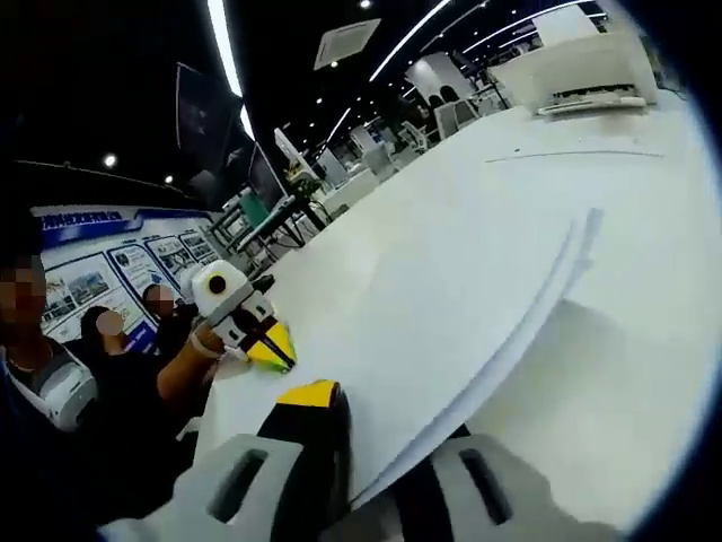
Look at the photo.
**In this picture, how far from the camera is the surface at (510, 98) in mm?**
2384 millimeters

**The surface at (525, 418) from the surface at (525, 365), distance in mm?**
27 millimeters

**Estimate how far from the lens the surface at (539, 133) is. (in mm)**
274 millimeters

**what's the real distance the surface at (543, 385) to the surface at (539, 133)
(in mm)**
430 millimeters

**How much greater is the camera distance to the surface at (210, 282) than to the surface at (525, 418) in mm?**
167 millimeters

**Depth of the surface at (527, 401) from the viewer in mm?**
72 millimeters

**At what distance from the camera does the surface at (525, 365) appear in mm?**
86 millimeters

